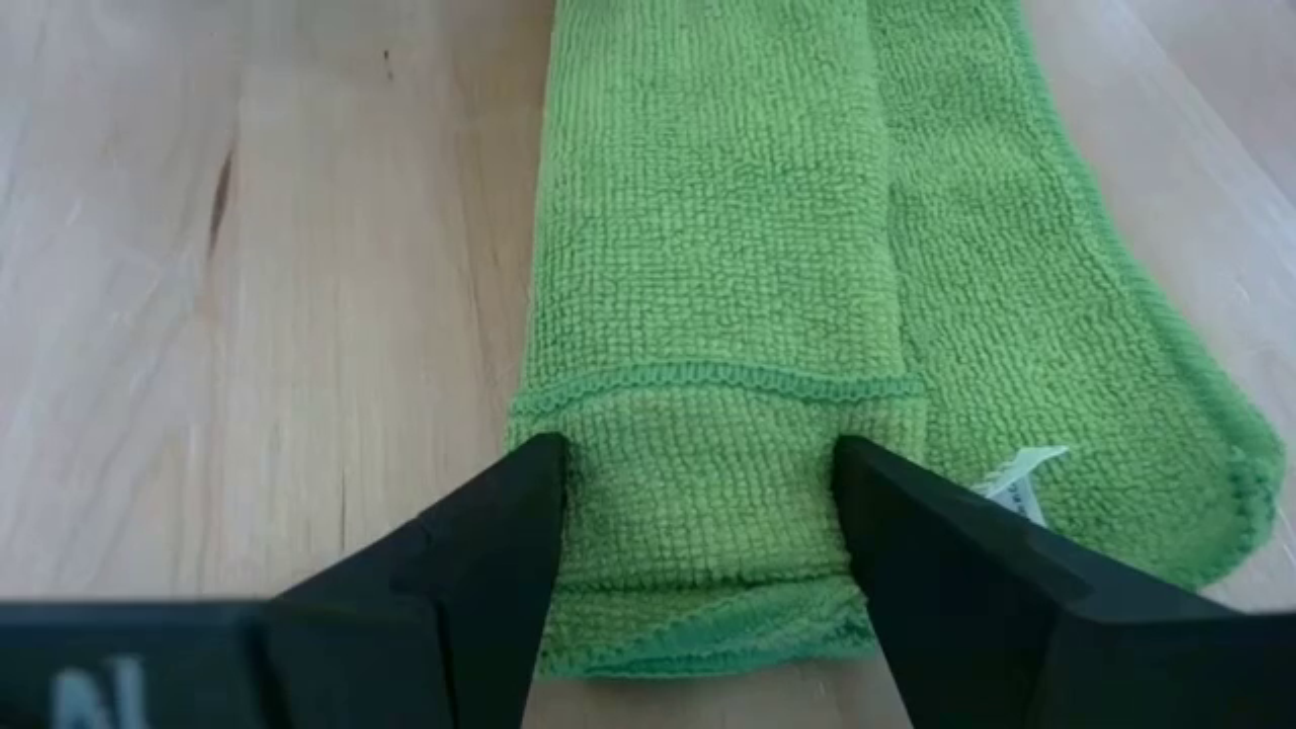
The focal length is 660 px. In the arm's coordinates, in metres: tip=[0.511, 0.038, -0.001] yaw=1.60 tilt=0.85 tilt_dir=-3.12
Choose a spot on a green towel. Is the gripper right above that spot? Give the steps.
Green towel: at (835, 266)
Where the gripper would land: (710, 475)
Offset right in the picture ~ 0.025 m
Offset up in the picture ~ 0.040 m
Picture right, in the arm's axes = (cos(yaw), sin(yaw)) = (cos(1.60), sin(1.60)) = (-0.029, 1.000)
Picture up, in the arm's axes = (-sin(yaw), cos(yaw)) = (-1.000, -0.029)
Move = offset right * picture right + offset up * picture up = 0.025 * (-0.029, 1.000) + 0.040 * (-1.000, -0.029) = (-0.041, 0.024) m
Goal = tip + move = (0.511, 0.038) + (-0.041, 0.024) = (0.470, 0.062) m
Distance to move = sqrt((-0.041)**2 + 0.024**2) = 0.048 m
Lined up (within 0.02 m)? 0.048 >= 0.02, so no
